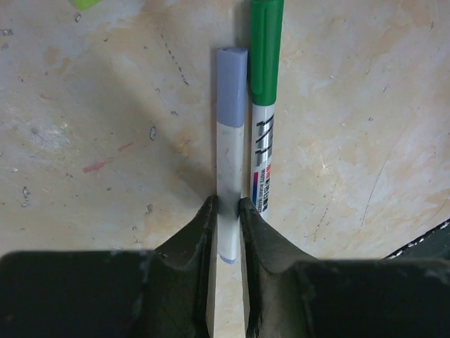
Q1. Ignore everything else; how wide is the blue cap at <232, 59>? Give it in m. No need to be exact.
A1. Around 0.01 m

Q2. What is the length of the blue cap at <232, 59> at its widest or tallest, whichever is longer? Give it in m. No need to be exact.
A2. Around 0.03 m

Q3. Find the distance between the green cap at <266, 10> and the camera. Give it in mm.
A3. Around 98 mm

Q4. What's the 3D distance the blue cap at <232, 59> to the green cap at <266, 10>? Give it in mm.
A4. Around 20 mm

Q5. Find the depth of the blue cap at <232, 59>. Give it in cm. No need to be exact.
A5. Around 11 cm

